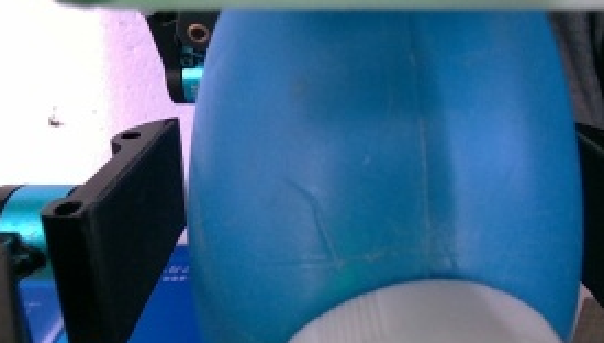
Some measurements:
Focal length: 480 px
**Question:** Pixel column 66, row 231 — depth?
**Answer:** 71 mm

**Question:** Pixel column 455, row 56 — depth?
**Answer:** 60 mm

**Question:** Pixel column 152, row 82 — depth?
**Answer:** 279 mm

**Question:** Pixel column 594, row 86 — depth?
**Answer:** 353 mm

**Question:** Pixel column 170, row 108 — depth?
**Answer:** 286 mm

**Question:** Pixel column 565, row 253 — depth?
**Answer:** 65 mm

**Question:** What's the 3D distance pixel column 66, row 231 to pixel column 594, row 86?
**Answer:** 390 mm

